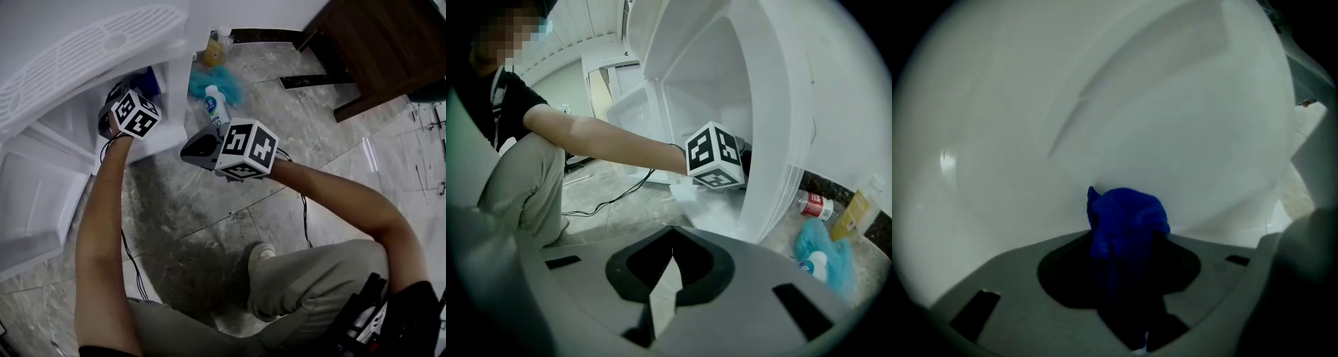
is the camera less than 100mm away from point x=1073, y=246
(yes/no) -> yes
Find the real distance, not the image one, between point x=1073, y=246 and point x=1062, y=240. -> 13mm
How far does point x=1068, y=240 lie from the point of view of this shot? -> 81mm
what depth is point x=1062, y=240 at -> 79mm
